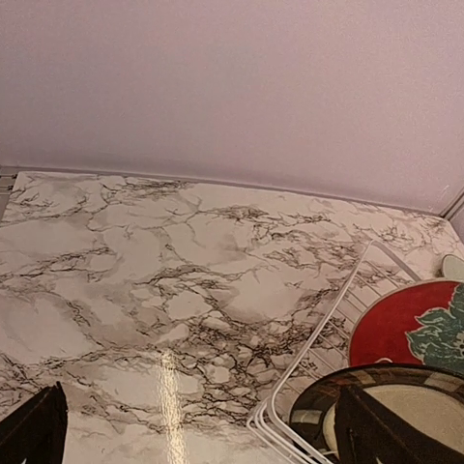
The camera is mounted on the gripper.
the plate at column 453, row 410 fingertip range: 9.1 in
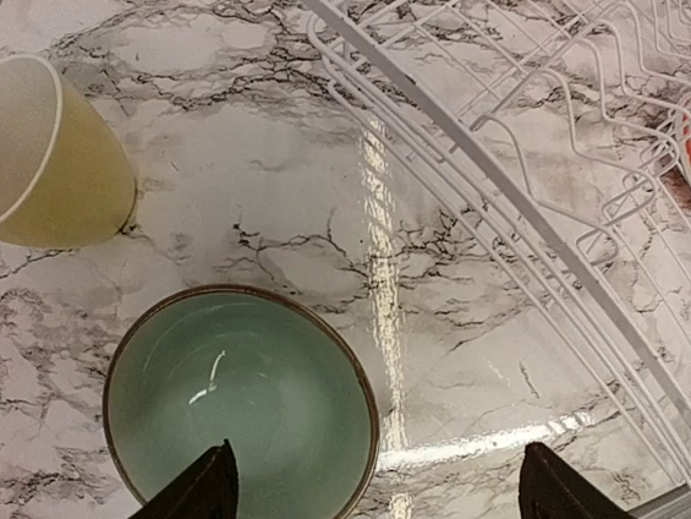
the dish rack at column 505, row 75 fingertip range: 10.1 in
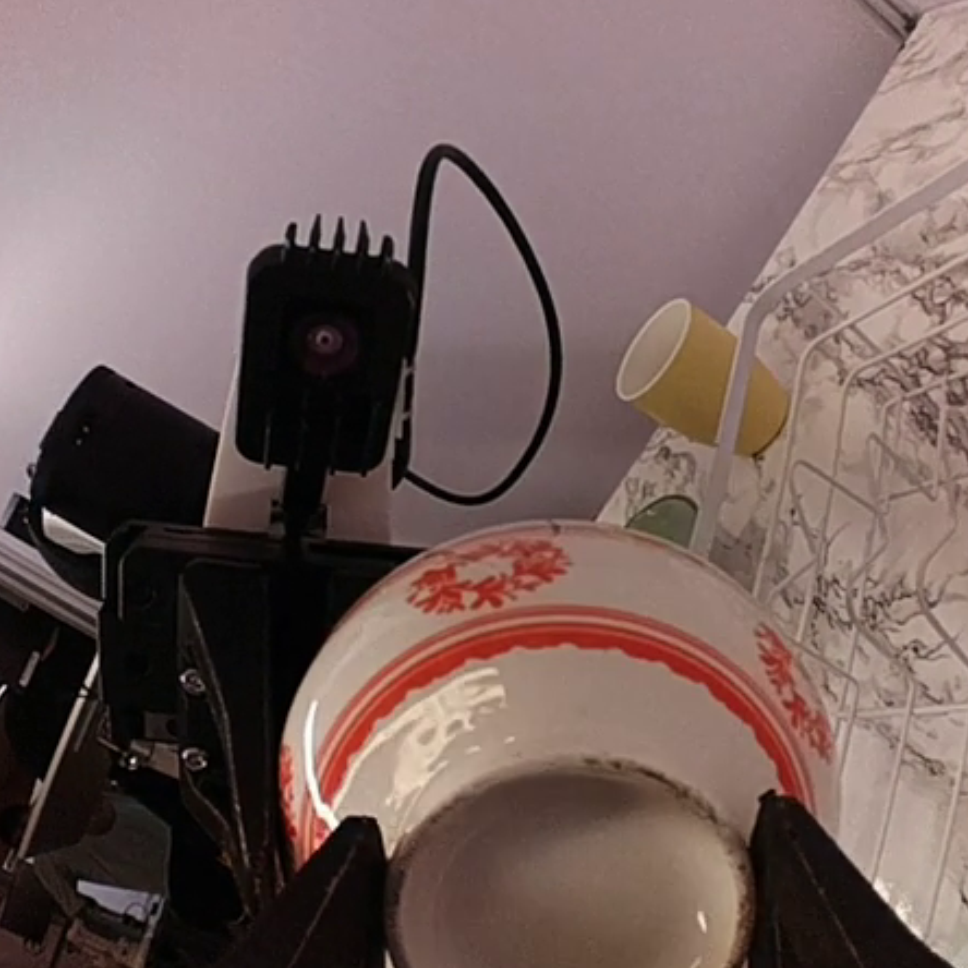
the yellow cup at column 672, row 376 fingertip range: 15.7 in
